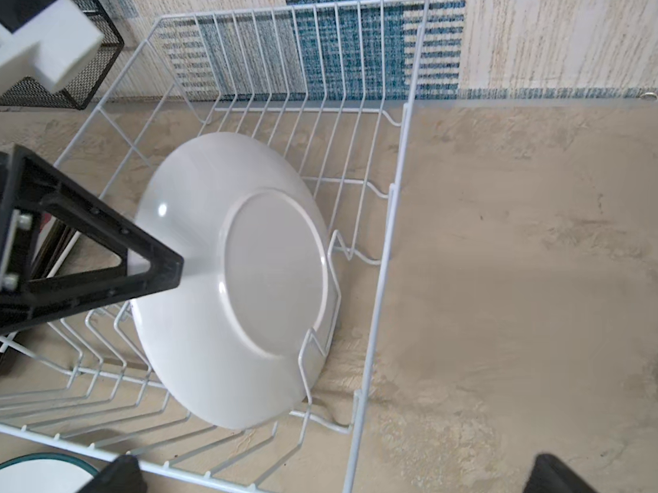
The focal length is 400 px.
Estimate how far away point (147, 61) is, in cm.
59.0
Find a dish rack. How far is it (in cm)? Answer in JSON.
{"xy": [304, 77], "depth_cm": 54.5}
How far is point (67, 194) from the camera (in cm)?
15.4
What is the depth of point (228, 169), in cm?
26.0
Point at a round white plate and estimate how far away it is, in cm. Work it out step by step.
Position in the image: (226, 207)
Edges: (205, 135), (257, 423)
Size in pixels = √((257 − 205)² + (423 − 135)²) = 293 px
Physical size ≈ 18.0 cm
Depth = focal length × physical size / size in pixels = 400 × 18.0 / 293 = 24.6 cm
